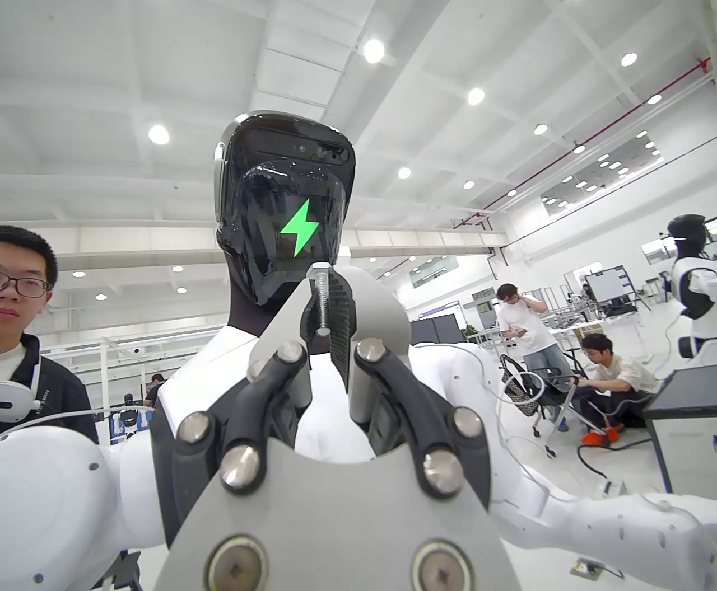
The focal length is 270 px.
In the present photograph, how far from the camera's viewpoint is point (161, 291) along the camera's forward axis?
5623 millimetres

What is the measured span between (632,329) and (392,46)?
4.81m

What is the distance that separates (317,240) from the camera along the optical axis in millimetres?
314

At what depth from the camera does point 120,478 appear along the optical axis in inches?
7.92

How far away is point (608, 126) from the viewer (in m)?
4.49

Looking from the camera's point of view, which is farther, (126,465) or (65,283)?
(65,283)

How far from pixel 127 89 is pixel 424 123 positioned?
12.290 feet

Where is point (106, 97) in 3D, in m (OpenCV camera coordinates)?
(-2.559, -2.004, 2.696)

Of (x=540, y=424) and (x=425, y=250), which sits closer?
(x=540, y=424)

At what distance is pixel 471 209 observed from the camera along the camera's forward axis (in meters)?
6.31

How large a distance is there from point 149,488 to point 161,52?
3752mm

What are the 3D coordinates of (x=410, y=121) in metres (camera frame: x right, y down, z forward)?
(0.966, -2.423, 3.904)

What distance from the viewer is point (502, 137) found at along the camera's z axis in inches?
177.86

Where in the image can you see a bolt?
(320, 292)

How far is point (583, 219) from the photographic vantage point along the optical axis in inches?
212.58

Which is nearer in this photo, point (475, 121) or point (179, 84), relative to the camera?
point (179, 84)

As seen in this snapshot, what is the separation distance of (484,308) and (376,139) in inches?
171.39

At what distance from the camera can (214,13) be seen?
7.629ft
